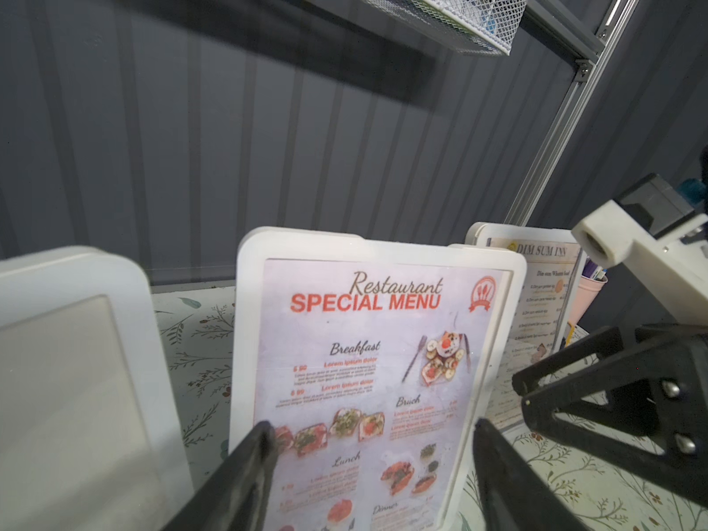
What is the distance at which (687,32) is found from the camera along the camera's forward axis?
1.555 ft

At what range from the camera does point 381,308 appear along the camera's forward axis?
0.148 m

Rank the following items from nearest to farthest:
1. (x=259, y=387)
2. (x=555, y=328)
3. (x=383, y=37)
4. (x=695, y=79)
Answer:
(x=259, y=387), (x=555, y=328), (x=383, y=37), (x=695, y=79)

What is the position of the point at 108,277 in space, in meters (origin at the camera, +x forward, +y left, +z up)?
(0.094, 0.073, -0.003)

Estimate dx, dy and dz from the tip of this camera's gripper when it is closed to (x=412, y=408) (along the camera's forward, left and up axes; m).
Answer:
(0.081, -0.029, -0.030)

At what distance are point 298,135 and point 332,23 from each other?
12.7 cm

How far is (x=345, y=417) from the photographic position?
16.0cm

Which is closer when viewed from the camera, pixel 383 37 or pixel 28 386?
pixel 28 386

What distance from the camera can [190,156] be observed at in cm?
36.0

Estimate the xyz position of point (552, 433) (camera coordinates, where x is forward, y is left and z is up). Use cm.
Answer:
(15.3, -10.6, -8.4)

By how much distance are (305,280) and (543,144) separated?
2.458ft

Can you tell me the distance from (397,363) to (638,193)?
159 mm

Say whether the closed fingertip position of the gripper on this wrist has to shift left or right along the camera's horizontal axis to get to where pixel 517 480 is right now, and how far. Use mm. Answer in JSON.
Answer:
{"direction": "right", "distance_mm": 32}

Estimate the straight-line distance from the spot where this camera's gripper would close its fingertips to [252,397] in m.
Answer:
0.065

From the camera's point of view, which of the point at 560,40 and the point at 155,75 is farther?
the point at 560,40

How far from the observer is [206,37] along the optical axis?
31.3 centimetres

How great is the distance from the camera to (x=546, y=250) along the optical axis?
25.4 centimetres

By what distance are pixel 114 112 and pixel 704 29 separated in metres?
0.861

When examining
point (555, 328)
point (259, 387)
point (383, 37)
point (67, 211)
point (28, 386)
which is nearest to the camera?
point (28, 386)

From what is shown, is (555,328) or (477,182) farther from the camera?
(477,182)

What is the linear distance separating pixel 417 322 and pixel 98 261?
0.432ft

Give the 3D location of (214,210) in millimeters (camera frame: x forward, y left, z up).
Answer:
(404, 182, 68)

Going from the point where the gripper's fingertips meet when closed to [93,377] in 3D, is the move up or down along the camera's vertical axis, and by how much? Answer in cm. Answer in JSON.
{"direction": "up", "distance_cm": 1.7}

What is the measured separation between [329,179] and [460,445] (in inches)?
14.56

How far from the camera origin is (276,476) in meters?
0.153

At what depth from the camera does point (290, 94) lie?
0.375m

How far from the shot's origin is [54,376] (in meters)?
0.091
